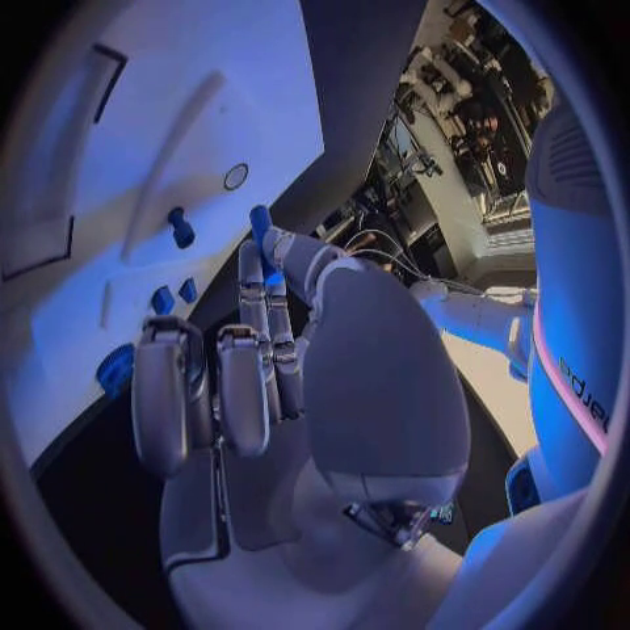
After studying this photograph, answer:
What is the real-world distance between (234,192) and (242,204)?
2.6 cm

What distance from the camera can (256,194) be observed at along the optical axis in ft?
0.530

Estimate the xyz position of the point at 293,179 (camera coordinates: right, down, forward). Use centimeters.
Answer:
(-2.2, -13.3, 19.5)

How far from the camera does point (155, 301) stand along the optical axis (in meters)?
0.133

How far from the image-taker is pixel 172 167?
0.216ft

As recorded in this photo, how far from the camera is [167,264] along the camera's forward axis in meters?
0.123

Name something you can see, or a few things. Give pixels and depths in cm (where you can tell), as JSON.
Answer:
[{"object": "board", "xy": [158, 117]}, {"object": "blue peg", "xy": [180, 230], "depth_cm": 9.1}]

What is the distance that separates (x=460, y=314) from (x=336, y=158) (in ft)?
1.268

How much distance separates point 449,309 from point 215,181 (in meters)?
0.485

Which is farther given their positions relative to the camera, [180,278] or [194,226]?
[180,278]

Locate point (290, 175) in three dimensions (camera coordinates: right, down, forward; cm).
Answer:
(-2.3, -12.9, 18.1)

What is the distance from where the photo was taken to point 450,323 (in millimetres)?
358

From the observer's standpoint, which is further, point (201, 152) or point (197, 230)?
point (197, 230)

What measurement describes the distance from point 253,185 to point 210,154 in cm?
6.7

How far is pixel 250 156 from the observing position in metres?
0.111

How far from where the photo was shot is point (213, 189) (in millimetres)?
107

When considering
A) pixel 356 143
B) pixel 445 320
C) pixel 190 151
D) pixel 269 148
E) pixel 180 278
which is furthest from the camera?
pixel 445 320

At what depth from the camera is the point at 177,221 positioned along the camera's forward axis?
90 millimetres
